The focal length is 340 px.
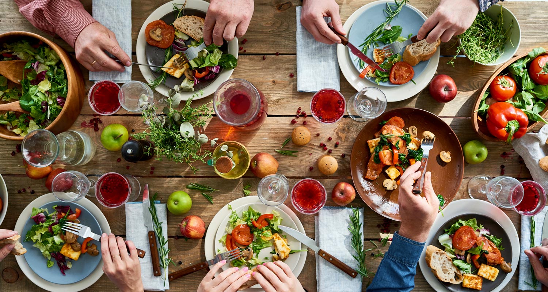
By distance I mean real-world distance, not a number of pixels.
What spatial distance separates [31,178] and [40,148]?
36 centimetres

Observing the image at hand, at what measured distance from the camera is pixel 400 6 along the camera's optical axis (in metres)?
2.20

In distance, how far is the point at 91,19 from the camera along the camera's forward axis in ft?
6.99

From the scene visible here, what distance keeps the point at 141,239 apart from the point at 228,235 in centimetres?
58

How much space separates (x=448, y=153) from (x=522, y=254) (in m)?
0.87

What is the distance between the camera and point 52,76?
2150 millimetres

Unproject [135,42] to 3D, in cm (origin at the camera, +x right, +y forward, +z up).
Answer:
(-92, 230, 69)

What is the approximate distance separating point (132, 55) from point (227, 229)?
1.32 metres

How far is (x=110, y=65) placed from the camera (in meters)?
2.14

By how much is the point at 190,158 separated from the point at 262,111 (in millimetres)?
587

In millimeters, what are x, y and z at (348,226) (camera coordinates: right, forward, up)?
(492, 2266, -532)

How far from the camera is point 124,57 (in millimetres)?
2150

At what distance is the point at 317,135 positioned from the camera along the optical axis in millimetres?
2322

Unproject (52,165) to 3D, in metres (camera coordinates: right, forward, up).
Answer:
(-1.47, 2.29, -0.13)

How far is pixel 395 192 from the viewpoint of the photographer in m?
2.28

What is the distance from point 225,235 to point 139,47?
1331 mm

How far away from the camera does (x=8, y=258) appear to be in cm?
229

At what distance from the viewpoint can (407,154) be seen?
2.21 metres
